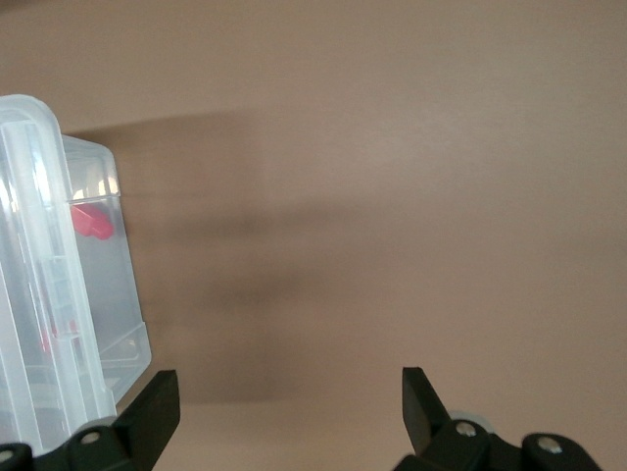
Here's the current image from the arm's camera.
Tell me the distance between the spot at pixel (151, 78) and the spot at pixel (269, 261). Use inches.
11.5 in
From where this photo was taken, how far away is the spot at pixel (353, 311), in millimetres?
525 mm
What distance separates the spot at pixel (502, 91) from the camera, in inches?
18.1 in
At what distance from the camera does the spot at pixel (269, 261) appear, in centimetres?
52.7 cm
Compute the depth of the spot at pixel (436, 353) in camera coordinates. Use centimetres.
52.0 cm
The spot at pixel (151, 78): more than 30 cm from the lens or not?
yep
